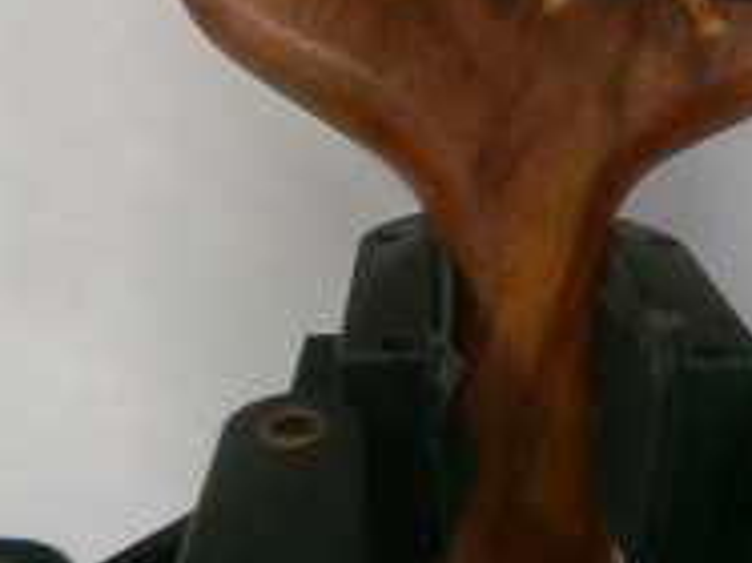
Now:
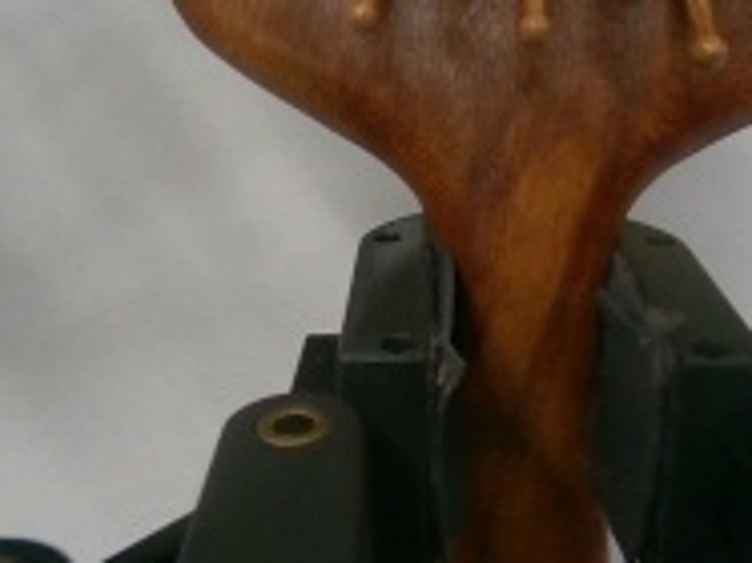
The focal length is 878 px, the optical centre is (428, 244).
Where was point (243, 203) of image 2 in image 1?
out of view
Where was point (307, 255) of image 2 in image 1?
out of view
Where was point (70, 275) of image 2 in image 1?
out of view
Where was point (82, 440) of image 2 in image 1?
out of view
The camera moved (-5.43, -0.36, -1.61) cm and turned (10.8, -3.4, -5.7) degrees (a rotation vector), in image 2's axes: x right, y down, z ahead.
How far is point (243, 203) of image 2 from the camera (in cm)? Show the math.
Same point in image 1: out of view, so can't triangulate
Depth by eye: about 22.7 cm
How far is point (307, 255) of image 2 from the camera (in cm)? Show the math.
Same point in image 1: out of view, so can't triangulate
Depth by eye: about 21.8 cm
